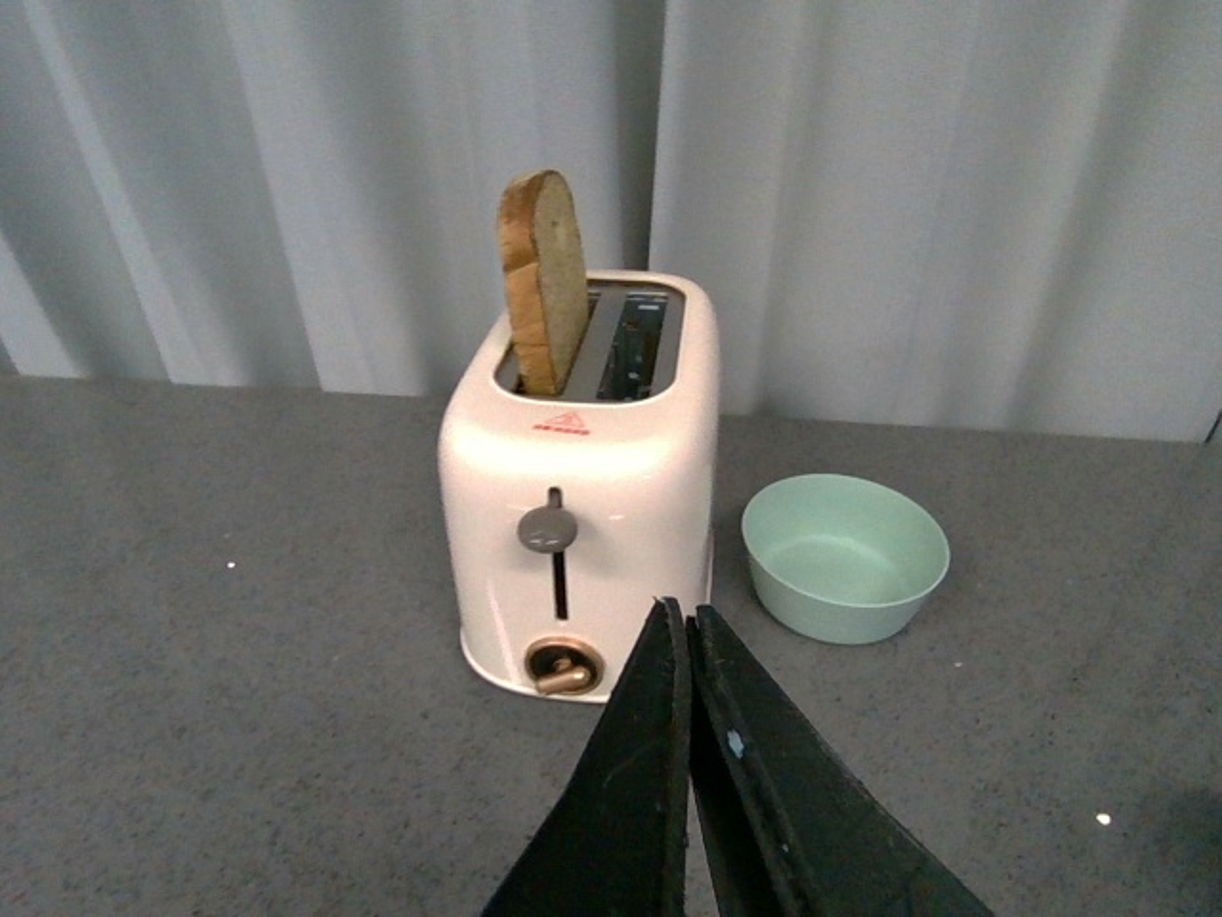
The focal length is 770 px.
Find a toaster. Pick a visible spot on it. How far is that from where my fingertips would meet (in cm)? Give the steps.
Where the fingertips would meet: at (677, 630), depth ≈ 10.2 cm
Toaster: at (575, 518), depth ≈ 30.6 cm
Ahead = object depth - fingertip depth = 30.6 - 10.2 = 20.4 cm
Right of the fingertips ≈ -2.3 cm
Down from the fingertips ≈ -0.2 cm
Straight-line distance = sqrt(ahead^2 + right^2 + down^2) = sqrt(20.4^2 + (-2.3)^2 + (-0.2)^2) = 20.5 cm
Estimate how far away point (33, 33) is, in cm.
53.1
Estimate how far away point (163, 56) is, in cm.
54.8
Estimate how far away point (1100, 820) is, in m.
0.347
